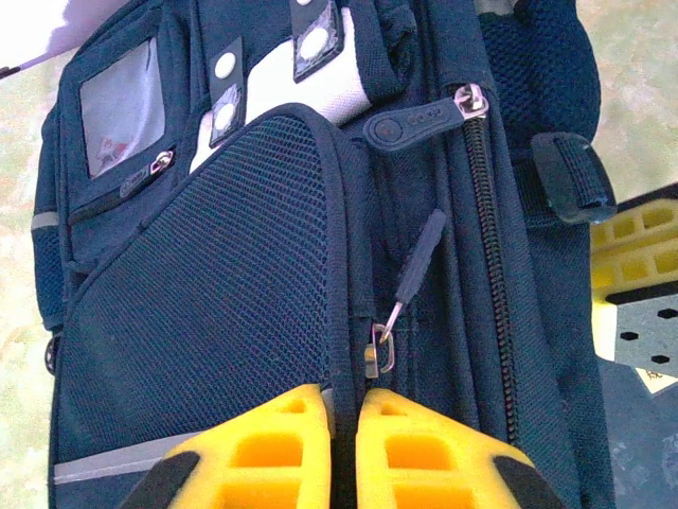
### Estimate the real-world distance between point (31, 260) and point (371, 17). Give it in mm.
About 338 mm.

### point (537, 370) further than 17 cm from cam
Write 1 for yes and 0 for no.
0

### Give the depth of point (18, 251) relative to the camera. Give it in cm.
About 33.9 cm.

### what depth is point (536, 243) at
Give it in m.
About 0.145 m.

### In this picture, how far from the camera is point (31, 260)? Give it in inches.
About 13.3 in.

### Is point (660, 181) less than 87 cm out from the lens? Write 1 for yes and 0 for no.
1

